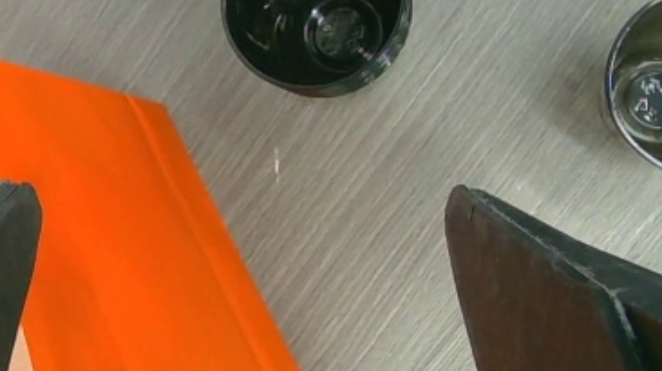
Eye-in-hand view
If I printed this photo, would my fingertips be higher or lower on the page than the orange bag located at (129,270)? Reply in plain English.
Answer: The fingertips are higher in the photo.
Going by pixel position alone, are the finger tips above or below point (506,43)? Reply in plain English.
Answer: In the 2D image, the finger tips are below point (506,43).
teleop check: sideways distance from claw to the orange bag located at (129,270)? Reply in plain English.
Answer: The TCP must translate sideways to align with the orange bag located at (129,270), by 49 mm to the left.
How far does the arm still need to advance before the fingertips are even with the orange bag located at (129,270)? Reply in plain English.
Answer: Projected onto the approach axis, the distance from the fingertips to the orange bag located at (129,270) comes to 56 mm.
